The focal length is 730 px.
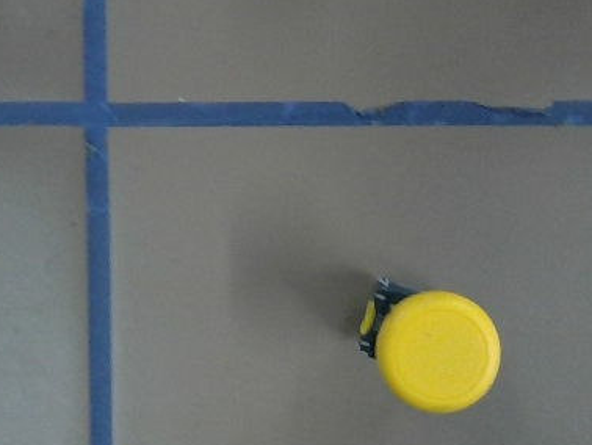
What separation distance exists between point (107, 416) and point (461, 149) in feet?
0.610

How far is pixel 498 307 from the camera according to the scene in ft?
0.993

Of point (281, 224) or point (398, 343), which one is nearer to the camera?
point (398, 343)

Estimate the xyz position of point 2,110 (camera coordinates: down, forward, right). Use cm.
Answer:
(-4.7, 30.4, -12.4)

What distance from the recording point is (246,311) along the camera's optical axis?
0.304 metres

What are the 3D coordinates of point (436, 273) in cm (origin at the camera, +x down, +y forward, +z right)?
(2.1, 30.3, 5.8)

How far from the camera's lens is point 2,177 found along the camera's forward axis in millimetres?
305

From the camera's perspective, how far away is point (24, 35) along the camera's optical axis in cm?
30.3

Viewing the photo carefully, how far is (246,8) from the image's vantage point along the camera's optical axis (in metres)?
0.302

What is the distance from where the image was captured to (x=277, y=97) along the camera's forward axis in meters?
0.302

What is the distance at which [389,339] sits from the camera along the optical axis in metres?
0.228

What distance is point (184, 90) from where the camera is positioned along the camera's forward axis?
0.303 metres

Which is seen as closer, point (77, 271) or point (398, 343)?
point (398, 343)

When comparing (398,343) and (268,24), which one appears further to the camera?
(268,24)

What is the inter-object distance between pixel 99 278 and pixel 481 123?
0.170 metres

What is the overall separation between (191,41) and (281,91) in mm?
42

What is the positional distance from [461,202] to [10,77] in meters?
0.194

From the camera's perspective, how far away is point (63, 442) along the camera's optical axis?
1.006 ft

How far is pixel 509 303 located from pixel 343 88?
11.1cm

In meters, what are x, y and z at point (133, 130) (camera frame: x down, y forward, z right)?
(-0.038, 0.303, -0.068)

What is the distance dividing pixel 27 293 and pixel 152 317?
55mm
